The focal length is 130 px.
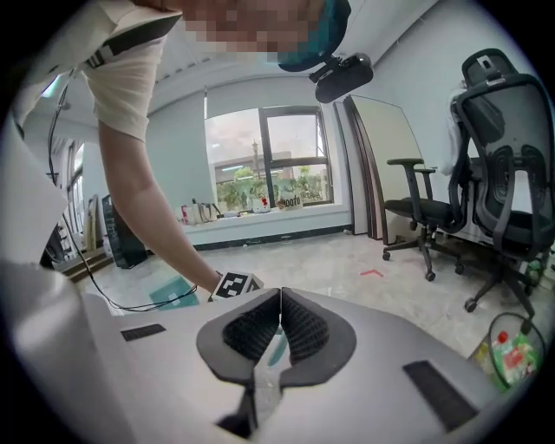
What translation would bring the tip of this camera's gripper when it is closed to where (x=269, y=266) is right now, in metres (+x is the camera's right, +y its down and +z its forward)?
(-0.072, 0.370, 1.016)

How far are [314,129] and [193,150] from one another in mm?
2058

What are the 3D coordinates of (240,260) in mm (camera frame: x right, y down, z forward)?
(-394, 436, 1311)

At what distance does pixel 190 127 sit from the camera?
5.644ft

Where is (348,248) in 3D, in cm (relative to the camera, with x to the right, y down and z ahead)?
(70.6, 29.5, 120.9)

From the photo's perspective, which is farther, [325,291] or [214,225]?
[214,225]

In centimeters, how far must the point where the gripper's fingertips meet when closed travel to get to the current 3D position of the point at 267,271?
100.5

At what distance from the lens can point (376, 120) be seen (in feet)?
3.700

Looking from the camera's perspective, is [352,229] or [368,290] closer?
[368,290]

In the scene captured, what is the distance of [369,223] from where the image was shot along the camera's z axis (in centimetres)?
141.8

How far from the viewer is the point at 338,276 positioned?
812 mm

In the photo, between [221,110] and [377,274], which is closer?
[377,274]

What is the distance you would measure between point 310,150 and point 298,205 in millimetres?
993

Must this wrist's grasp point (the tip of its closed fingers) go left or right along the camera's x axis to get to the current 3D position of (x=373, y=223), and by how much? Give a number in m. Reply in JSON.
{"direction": "right", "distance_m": 1.130}

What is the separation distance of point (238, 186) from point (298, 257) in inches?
58.35

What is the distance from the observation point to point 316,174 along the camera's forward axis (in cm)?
204.4

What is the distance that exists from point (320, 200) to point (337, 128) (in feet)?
3.752

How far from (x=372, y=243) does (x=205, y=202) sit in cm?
239.6

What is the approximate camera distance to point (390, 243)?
1.098 meters

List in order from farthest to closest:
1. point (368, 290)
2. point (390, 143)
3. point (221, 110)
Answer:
point (221, 110) > point (390, 143) > point (368, 290)

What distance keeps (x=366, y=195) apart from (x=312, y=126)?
4.785ft

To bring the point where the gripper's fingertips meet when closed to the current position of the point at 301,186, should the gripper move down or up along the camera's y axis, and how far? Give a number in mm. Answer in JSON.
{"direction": "up", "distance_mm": 578}

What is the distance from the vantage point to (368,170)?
128.7cm

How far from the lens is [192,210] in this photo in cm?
168.0

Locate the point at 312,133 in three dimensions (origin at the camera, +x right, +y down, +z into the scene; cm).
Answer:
(58.0, -145.0, 192.9)

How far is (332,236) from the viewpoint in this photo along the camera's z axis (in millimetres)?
1658

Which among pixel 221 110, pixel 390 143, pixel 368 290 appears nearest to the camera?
pixel 368 290
